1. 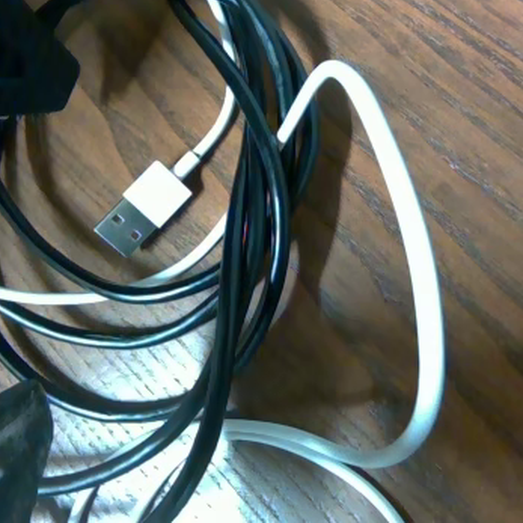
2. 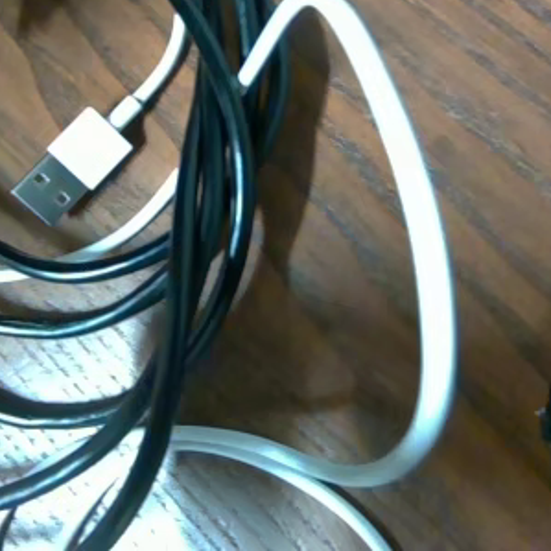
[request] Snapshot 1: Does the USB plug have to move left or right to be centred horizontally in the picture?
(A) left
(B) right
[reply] B
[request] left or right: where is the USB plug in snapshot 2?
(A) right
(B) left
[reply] B
